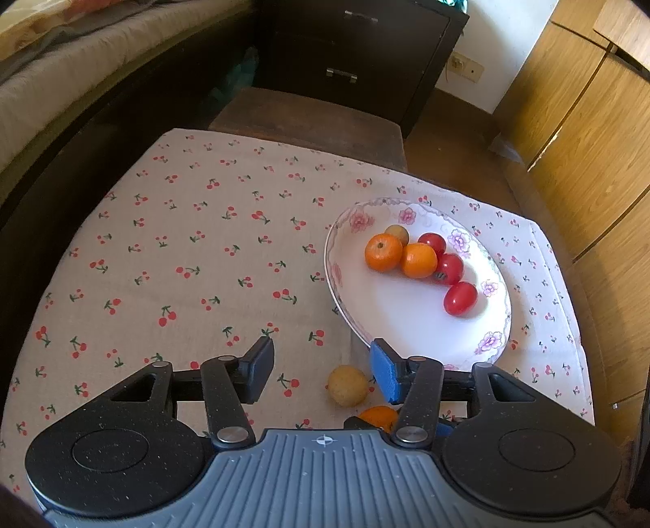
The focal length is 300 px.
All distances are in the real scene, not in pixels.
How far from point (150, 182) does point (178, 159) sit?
49 mm

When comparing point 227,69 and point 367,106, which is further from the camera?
point 367,106

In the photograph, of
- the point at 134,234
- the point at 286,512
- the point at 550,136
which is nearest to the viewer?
the point at 286,512

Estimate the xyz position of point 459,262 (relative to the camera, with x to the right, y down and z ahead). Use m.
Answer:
(0.128, -0.015, 0.270)

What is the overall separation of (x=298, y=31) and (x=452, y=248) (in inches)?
29.98

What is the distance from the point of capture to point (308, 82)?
775mm

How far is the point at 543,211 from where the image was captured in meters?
0.798

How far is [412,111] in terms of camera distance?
831 mm

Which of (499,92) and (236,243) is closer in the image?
(236,243)

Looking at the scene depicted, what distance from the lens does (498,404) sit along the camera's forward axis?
6.6 cm

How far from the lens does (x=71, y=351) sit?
162 millimetres

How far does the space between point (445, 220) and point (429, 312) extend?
10.6 cm

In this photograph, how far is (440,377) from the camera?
8.9 centimetres

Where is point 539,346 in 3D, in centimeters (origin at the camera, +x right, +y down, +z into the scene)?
(24.1, 7.7, 27.3)

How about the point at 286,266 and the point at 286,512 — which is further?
the point at 286,266

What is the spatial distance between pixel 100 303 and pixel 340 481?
0.226 metres

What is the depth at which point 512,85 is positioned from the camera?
3.066 feet

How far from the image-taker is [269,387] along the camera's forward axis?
20.0 centimetres

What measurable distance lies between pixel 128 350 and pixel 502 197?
44.87 inches

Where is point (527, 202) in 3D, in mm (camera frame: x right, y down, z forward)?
(723, -266, 882)

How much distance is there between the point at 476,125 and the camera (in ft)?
3.753

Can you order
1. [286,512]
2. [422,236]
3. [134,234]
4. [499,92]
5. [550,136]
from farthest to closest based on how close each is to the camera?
[499,92] → [550,136] → [422,236] → [134,234] → [286,512]

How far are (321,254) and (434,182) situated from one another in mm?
709
